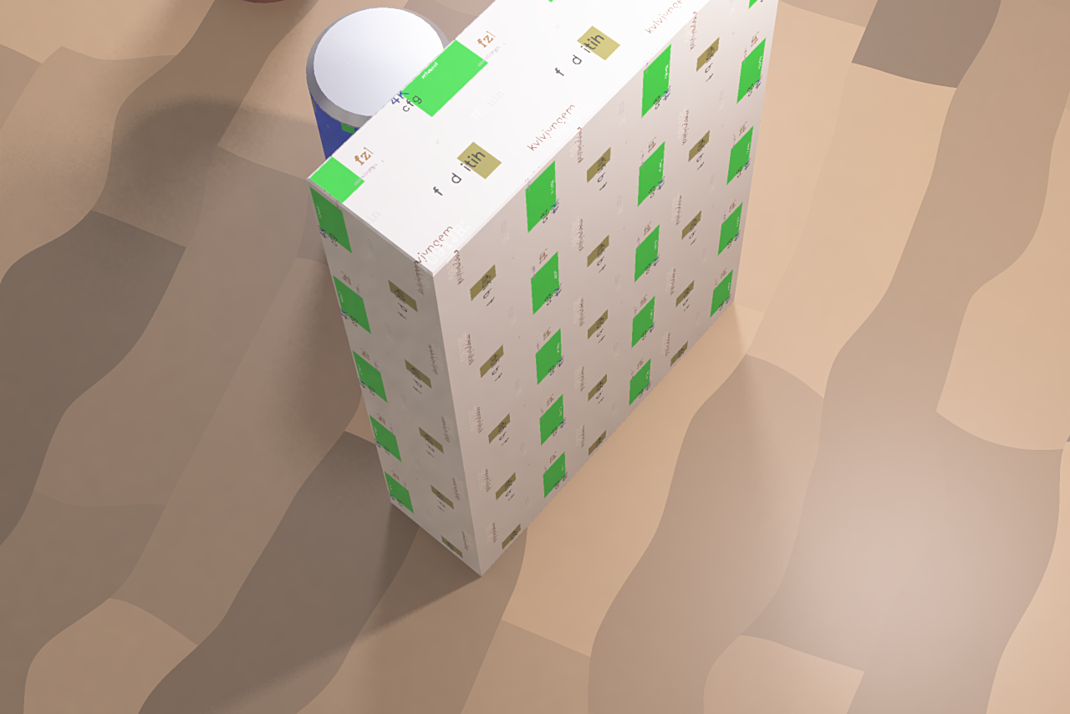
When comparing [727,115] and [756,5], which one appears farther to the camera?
[727,115]

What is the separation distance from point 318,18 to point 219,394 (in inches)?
8.73

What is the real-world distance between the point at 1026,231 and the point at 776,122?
0.446 feet

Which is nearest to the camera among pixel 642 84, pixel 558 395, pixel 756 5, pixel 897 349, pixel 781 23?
pixel 642 84

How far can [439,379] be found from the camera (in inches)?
25.98

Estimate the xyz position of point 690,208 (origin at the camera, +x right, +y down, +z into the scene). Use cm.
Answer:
(6.4, -6.0, 75.3)

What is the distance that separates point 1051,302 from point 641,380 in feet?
0.681

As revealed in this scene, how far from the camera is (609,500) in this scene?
85.4 cm

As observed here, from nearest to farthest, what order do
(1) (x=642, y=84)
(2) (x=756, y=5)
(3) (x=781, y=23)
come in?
(1) (x=642, y=84) → (2) (x=756, y=5) → (3) (x=781, y=23)

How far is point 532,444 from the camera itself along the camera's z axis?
0.777 m

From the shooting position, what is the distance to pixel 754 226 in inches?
36.05

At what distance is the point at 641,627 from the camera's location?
2.712ft

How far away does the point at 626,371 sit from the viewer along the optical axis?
82.3cm

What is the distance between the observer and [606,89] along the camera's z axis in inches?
24.09

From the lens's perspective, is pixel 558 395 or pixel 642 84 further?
pixel 558 395

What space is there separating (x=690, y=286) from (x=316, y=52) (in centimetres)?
19.6

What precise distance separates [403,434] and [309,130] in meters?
0.254

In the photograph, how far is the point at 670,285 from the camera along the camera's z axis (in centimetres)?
79.5

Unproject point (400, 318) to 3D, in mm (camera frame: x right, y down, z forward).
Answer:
(-46, -13, 639)

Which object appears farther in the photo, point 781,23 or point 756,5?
point 781,23

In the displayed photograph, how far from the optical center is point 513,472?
78.0cm

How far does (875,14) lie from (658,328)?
0.255m

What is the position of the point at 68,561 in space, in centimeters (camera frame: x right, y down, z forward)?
(-21.4, 9.4, 84.8)
